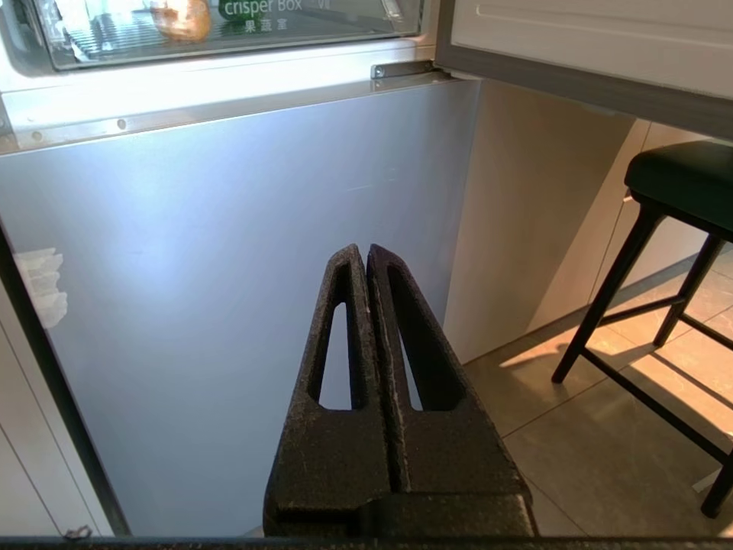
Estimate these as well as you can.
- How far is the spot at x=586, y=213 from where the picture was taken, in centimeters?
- roughly 122 cm
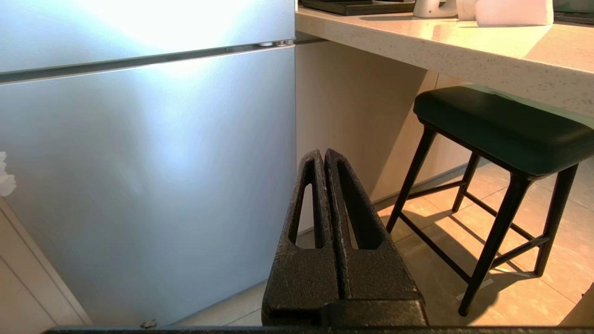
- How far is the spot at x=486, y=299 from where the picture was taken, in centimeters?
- roughly 104 cm
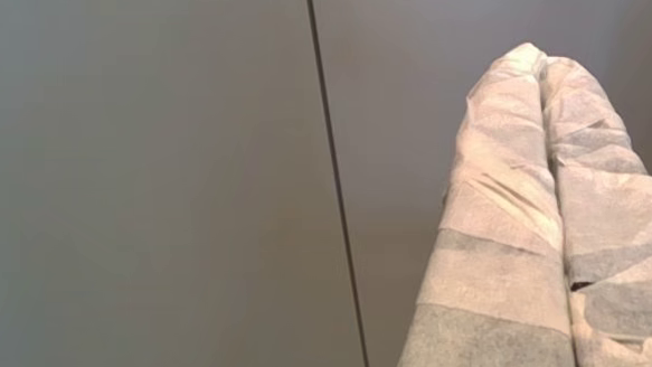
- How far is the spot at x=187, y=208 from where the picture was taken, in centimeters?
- roughly 69 cm
